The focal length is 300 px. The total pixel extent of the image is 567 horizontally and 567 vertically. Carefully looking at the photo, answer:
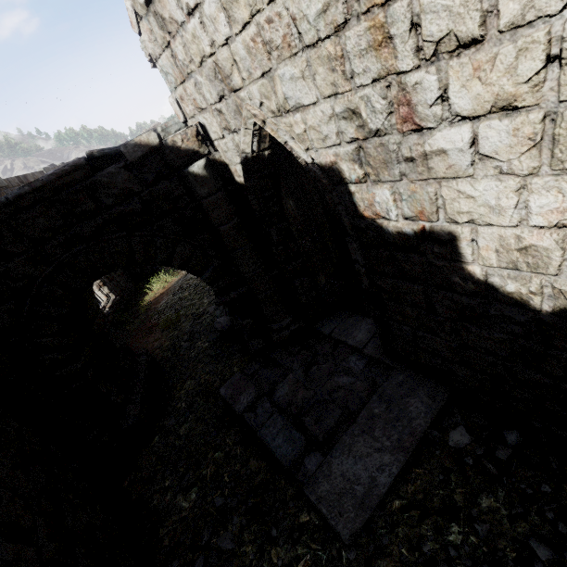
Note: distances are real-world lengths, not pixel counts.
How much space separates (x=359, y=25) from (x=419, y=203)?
1447mm

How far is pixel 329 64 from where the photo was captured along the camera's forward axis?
99.1 inches

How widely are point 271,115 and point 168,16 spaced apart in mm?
1847

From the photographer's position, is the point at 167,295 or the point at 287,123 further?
the point at 167,295

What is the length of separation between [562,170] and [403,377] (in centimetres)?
348

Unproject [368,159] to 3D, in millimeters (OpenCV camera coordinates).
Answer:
(804, -1175, 2830)

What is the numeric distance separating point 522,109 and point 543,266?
1174mm

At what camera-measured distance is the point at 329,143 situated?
3040 mm

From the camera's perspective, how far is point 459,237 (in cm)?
265

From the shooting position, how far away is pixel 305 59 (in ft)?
8.69

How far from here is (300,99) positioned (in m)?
2.96

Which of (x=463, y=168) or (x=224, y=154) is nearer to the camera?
(x=463, y=168)

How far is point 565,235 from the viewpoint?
2.07 metres

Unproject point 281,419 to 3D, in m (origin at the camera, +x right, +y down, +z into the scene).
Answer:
(-0.04, 2.22, 4.84)

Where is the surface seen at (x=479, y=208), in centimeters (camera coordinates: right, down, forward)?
(156, -59, 237)

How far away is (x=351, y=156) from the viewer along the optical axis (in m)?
2.94

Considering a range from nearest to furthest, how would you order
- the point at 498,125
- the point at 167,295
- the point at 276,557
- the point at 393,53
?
1. the point at 498,125
2. the point at 393,53
3. the point at 276,557
4. the point at 167,295

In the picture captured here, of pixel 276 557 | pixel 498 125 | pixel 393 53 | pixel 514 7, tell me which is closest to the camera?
pixel 514 7

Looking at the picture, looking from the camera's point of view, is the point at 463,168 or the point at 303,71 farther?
the point at 303,71

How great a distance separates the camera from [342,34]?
90.3 inches

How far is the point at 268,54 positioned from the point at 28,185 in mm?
3700

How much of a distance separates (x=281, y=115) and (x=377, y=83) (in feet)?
4.10

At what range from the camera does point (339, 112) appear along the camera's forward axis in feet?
8.97
